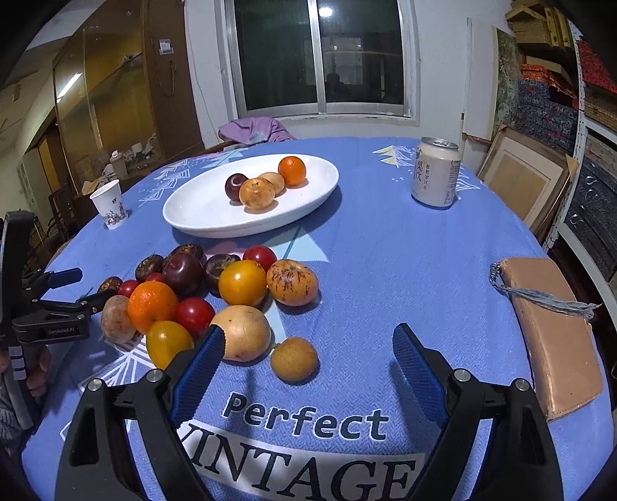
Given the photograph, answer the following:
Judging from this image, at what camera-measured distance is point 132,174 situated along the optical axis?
39.28 inches

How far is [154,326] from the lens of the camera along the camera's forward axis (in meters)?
0.14

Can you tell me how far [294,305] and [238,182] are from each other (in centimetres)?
20.6

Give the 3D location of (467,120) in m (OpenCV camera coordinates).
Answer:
(0.939, -0.852, 0.987)

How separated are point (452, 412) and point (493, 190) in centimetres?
143.1

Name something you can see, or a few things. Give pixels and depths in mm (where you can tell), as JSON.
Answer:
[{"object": "drink can", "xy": [436, 174], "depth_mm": 259}, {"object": "white plate", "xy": [193, 216], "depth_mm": 313}, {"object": "tassel", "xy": [555, 302]}, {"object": "small brown fruit", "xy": [294, 358], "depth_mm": 131}]

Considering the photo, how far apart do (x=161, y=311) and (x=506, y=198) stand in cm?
138.2

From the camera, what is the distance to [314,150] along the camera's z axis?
50.5cm

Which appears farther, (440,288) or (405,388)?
(440,288)

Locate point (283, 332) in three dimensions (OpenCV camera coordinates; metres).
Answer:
(-0.020, 0.052, 0.172)

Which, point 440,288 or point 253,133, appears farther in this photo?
point 253,133

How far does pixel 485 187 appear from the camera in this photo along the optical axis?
1.053ft

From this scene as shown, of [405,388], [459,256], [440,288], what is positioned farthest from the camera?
[459,256]

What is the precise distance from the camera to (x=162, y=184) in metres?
0.49

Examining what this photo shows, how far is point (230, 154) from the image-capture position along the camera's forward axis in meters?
0.57

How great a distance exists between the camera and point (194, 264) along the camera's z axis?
0.19 m

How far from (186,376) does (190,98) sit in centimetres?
165.8

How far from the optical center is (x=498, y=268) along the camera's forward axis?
0.18 metres
